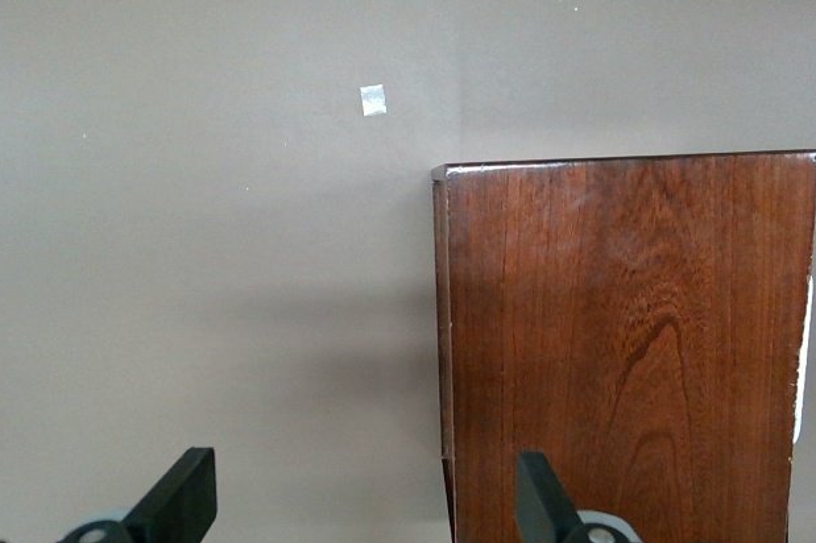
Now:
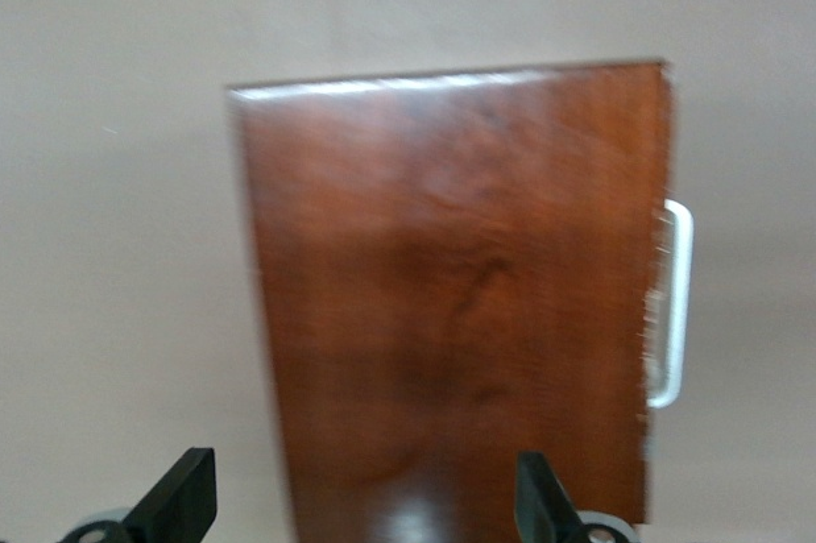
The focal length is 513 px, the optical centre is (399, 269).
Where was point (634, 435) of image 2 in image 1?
[784, 477]
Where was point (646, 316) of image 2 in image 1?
[798, 369]
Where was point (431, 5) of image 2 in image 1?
[550, 86]
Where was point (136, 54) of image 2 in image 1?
[280, 122]
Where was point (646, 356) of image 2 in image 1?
[795, 403]
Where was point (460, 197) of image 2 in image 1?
[638, 261]
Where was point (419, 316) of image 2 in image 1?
[595, 366]
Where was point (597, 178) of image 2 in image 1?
[757, 246]
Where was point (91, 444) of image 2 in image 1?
hidden
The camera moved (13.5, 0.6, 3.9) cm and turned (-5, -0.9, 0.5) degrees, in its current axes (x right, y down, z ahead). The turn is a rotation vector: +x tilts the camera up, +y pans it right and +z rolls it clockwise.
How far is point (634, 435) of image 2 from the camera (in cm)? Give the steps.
In image 1: (784, 477)
Lens distortion: small
Without the rotation = (784, 477) rotated by (5, 0.9, -0.5) degrees = (786, 425)
Shift in x = 786 - 634 = 152 px
Pixels from centre = 786 - 399 = 387 px
Depth = (focal length * move right - pixels from centre * move ahead) / shift = (513 * 13.5 - 387 * 3.9) / 152 = (6925.5 - 1509.3) / 152 = 5416.2 / 152 = 35.6 cm
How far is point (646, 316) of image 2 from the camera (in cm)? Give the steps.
In image 1: (798, 369)
Lens distortion: small
Without the rotation = (798, 369) rotated by (5, 0.9, -0.5) degrees = (807, 321)
Shift in x = 807 - 646 = 161 px
Pixels from centre = 807 - 399 = 408 px
Depth = (focal length * move right - pixels from centre * move ahead) / shift = (513 * 13.5 - 408 * 3.9) / 161 = (6925.5 - 1591.2) / 161 = 5334.3 / 161 = 33.1 cm
